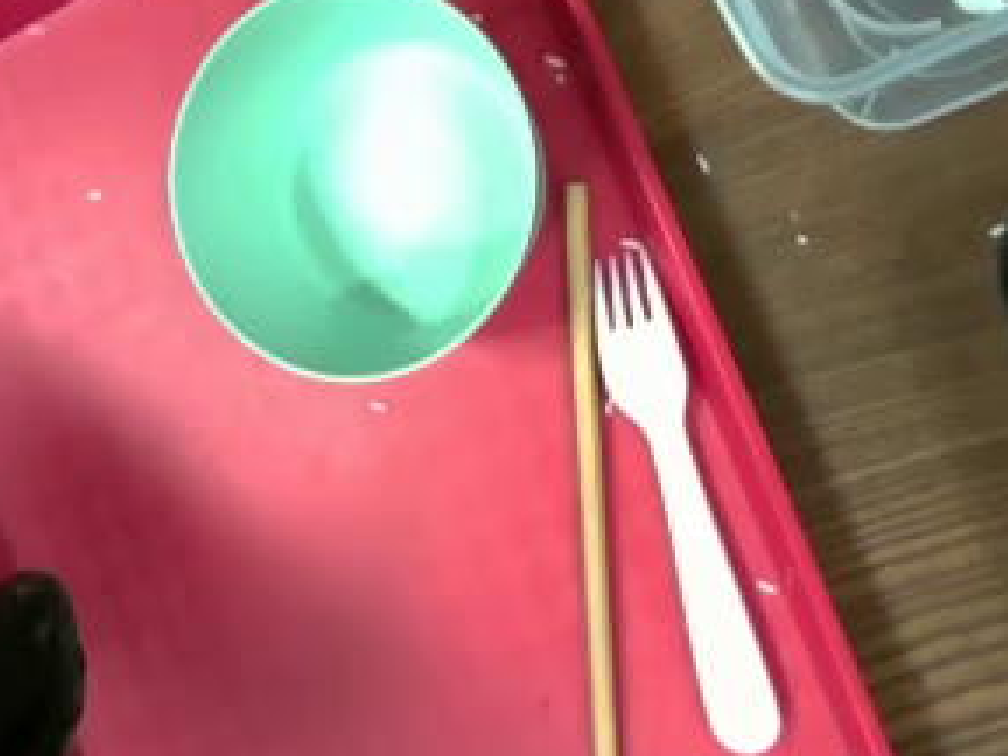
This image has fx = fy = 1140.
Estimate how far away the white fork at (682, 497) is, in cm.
35.2
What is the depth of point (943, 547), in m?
0.341
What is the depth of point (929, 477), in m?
0.342
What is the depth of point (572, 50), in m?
0.363
